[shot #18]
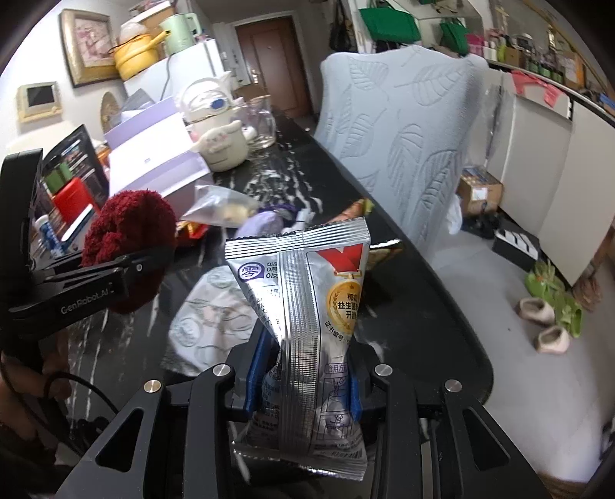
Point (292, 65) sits 282.4 centimeters from the camera.
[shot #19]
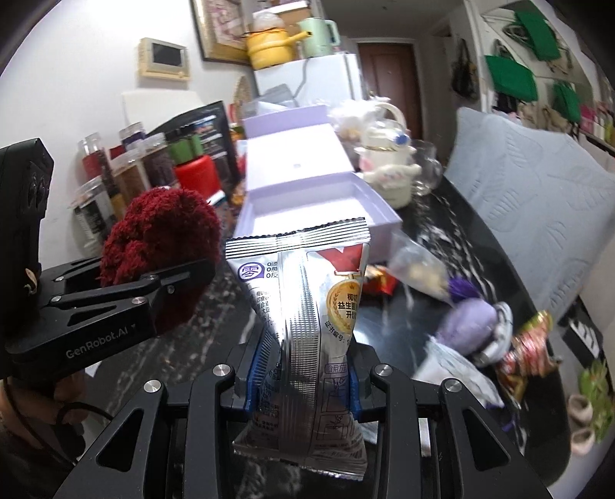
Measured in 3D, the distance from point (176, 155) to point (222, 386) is 46.7 centimeters.
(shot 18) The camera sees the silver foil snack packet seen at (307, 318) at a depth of 8.1 centimeters.
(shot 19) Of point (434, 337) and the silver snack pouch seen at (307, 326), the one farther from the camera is point (434, 337).
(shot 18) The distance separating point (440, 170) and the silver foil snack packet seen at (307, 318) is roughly 32.7 centimeters.
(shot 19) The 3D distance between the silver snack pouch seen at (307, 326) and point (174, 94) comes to 84.1 centimeters.
